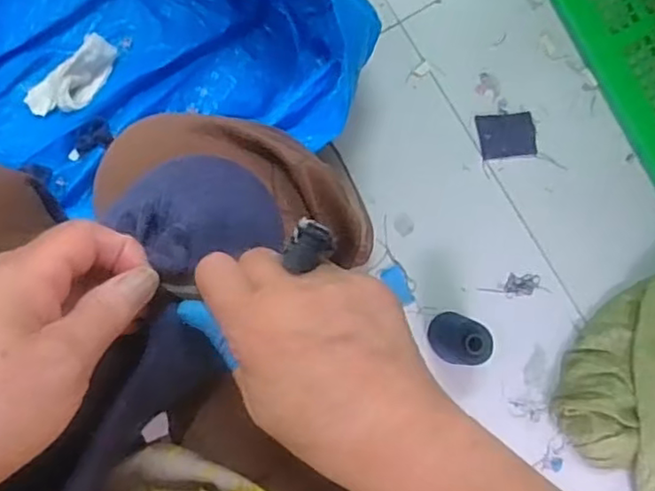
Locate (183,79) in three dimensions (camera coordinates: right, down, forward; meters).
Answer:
(-0.195, -0.223, 0.846)

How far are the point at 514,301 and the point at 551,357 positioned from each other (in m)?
0.09

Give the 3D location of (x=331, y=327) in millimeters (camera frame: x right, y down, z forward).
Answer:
(2, 35, 271)

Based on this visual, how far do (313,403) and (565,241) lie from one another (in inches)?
28.10

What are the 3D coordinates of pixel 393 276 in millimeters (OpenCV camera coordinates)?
(88, 43, 850)

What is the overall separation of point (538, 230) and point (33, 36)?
0.73 meters

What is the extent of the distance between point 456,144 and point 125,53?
466 millimetres

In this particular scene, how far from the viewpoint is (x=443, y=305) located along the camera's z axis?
33.74 inches

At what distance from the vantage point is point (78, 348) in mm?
246

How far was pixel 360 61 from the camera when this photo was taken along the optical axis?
683mm

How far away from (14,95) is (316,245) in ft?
2.29

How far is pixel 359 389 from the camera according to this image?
0.27 meters

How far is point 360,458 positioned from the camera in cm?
26.4

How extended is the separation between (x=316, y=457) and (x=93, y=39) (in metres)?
0.71

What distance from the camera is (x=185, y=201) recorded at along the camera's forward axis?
1.076ft

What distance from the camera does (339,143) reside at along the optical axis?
881 millimetres

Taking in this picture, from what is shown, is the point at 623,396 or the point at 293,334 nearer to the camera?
the point at 293,334

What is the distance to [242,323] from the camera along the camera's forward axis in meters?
0.27

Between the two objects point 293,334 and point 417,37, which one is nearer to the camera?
point 293,334

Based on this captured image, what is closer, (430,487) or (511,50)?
(430,487)

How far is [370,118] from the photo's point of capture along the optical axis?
88.1 cm
